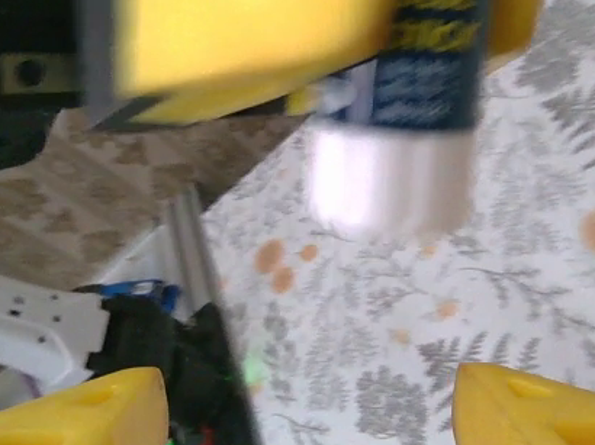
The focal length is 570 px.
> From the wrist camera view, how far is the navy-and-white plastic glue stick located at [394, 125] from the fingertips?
1.9 in
